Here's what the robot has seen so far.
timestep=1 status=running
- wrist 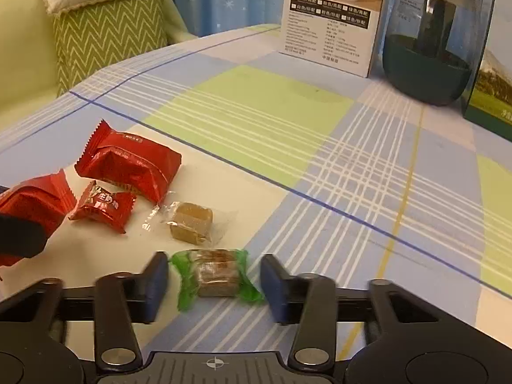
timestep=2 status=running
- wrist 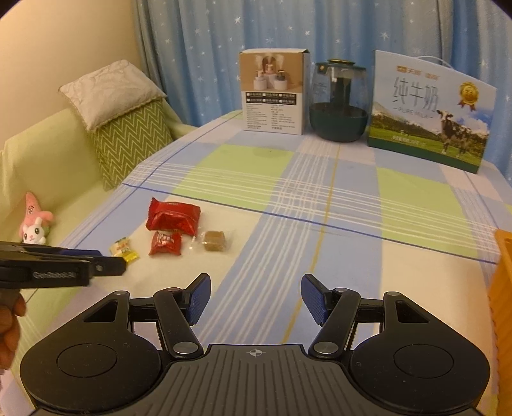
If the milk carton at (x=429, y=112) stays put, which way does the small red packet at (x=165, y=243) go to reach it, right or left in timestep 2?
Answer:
Right
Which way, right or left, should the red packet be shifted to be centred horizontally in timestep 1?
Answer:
Right
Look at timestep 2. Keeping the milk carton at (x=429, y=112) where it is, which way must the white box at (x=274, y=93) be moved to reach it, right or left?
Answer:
Right
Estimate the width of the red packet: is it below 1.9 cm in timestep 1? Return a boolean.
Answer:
False
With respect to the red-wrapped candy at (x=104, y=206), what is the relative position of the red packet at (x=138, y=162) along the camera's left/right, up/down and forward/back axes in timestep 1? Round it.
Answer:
Right: 2 cm, up: 3 cm, forward: 1 cm
